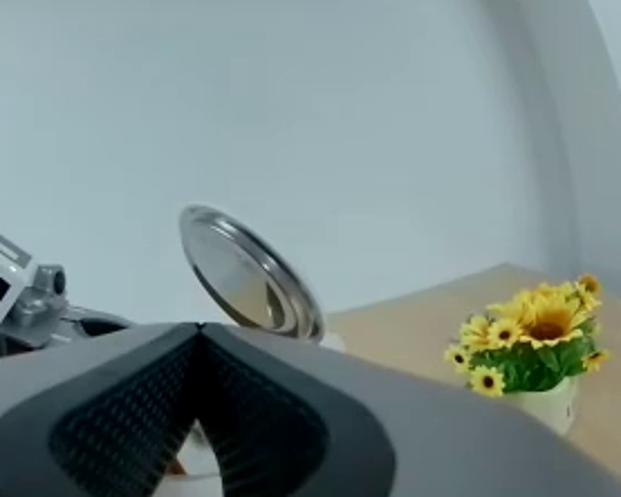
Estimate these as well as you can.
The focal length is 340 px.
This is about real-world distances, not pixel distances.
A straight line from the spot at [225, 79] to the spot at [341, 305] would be 0.725 metres long.
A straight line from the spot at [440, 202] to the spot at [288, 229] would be 0.435 metres long.
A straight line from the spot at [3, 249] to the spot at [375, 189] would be 0.903 metres long.
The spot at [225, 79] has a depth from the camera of 0.838 metres.
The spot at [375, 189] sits 0.960 metres from the camera.
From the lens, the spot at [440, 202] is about 0.985 metres away.
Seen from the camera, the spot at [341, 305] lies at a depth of 1.026 metres.
